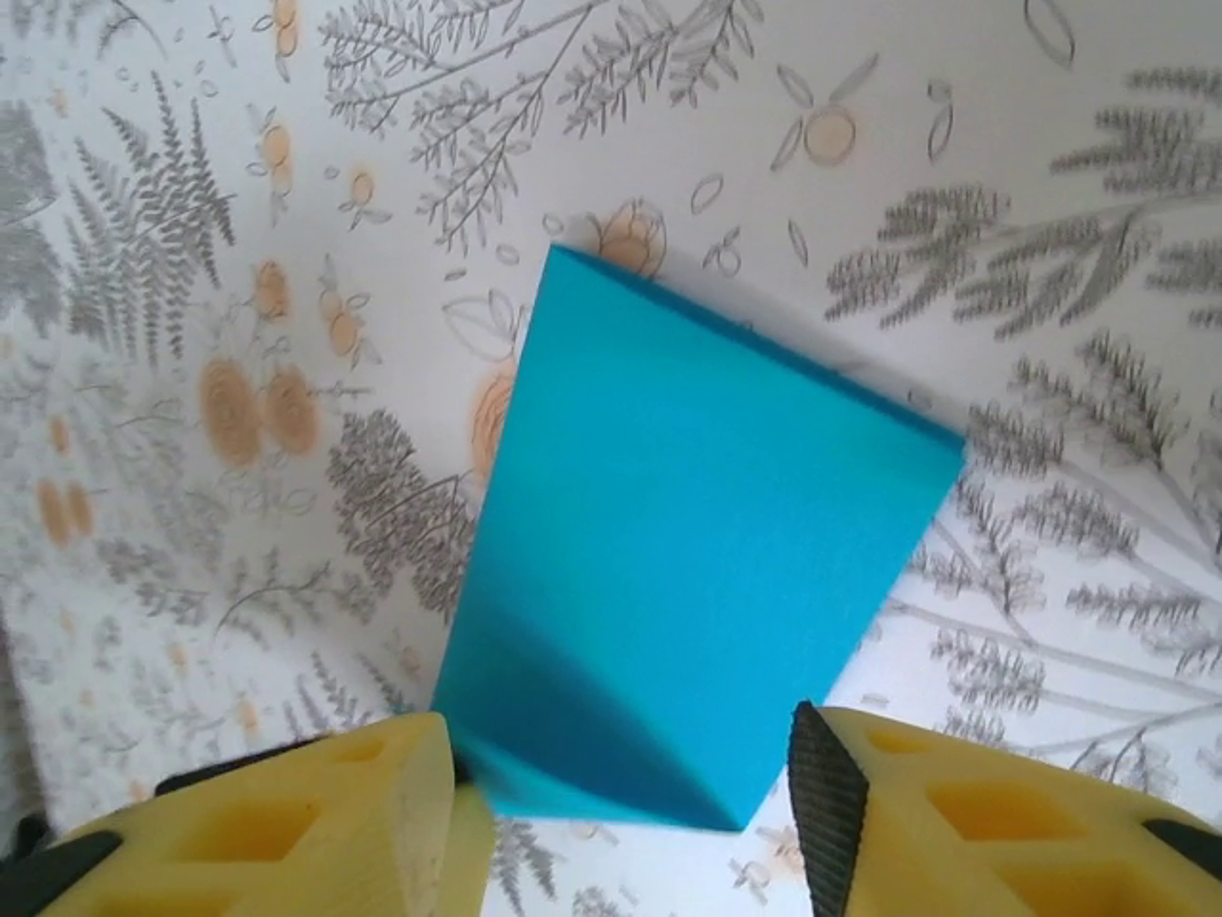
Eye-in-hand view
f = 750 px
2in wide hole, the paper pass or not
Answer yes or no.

No

